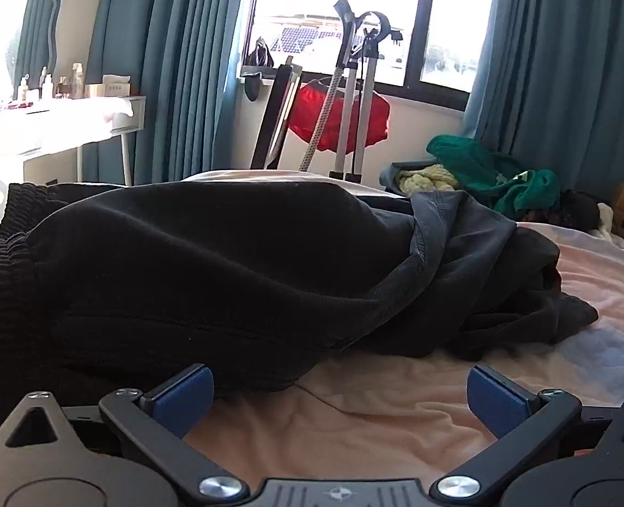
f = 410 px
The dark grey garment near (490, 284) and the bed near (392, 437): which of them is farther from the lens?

dark grey garment

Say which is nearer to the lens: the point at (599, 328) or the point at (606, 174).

point at (599, 328)

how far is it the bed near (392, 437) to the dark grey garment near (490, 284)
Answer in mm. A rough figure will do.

183

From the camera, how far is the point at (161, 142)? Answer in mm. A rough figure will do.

1803

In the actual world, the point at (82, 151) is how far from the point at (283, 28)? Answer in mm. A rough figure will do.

1162

